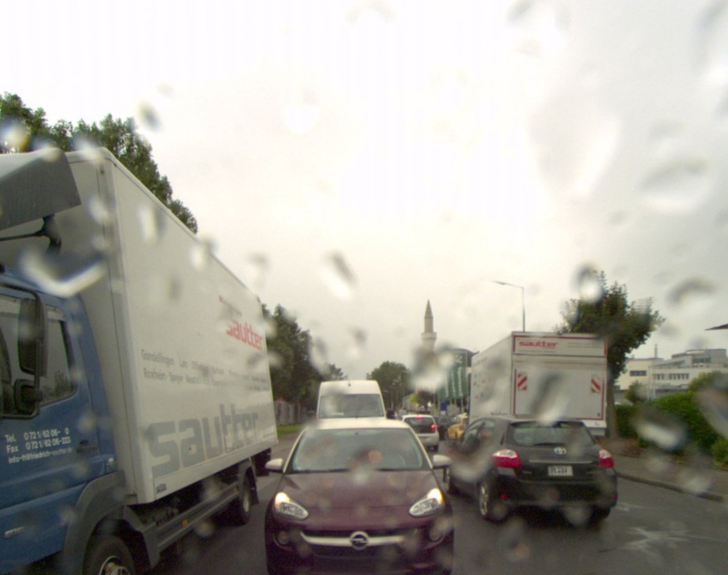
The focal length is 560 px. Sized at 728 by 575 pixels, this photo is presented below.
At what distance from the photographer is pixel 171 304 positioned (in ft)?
18.0

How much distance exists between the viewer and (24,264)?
4.22 metres

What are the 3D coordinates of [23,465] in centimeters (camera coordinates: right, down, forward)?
(-192, 99, 299)

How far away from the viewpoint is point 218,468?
605 cm

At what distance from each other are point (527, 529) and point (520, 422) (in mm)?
7500

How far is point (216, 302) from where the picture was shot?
7.29m

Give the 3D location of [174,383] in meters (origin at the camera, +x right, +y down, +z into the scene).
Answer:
(-1.77, 0.90, 5.14)

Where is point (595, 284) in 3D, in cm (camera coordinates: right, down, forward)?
(1002, 0, 2483)

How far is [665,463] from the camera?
617 inches

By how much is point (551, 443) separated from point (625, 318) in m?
17.4

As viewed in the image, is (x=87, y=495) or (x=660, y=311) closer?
(x=87, y=495)

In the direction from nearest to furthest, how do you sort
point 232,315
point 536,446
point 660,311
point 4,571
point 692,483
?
point 4,571 < point 536,446 < point 232,315 < point 692,483 < point 660,311

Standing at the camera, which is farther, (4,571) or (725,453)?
(725,453)

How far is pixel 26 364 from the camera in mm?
3427

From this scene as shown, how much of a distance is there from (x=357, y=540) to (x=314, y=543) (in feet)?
1.15

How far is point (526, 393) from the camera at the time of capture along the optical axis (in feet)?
48.1

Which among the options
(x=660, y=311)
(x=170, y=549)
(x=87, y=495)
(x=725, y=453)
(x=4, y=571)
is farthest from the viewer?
(x=660, y=311)

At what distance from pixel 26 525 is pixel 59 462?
0.54 m

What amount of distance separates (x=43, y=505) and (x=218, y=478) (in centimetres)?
306

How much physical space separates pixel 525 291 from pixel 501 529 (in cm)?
2587

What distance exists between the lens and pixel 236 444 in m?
7.01

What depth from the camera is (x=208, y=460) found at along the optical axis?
5693 millimetres

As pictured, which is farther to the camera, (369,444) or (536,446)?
(536,446)
